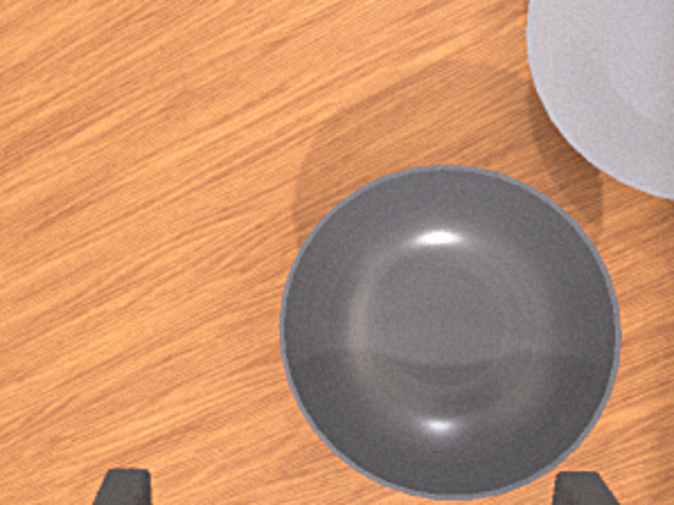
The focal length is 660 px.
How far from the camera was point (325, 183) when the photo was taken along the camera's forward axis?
0.440 meters

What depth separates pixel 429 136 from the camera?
0.431 meters

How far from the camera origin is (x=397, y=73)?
1.433 feet

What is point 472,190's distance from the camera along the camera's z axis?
386mm

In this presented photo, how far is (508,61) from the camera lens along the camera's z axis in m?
0.425

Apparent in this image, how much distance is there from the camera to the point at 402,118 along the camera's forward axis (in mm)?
434

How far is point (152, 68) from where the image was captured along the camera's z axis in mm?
468

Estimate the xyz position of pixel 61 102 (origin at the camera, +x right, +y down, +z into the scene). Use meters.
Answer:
(-0.204, -0.111, 0.478)

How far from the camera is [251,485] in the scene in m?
0.436

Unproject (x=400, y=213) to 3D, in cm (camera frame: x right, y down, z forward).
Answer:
(3.8, -2.4, 40.5)
